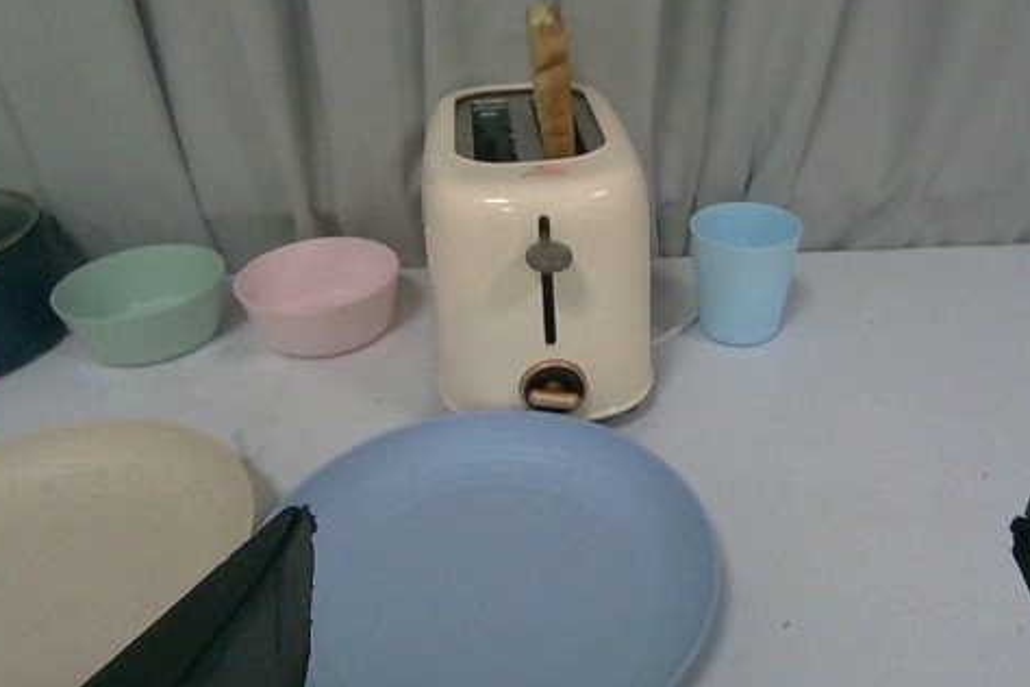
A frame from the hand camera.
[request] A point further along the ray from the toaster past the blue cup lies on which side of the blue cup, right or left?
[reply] right
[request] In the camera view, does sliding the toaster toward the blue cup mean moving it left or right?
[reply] right
